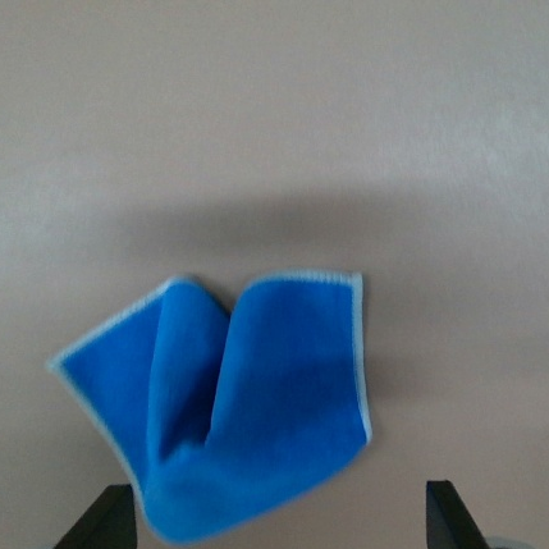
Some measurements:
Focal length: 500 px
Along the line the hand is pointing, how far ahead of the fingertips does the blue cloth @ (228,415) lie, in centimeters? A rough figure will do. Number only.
8
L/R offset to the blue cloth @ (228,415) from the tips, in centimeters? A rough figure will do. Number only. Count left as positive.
3
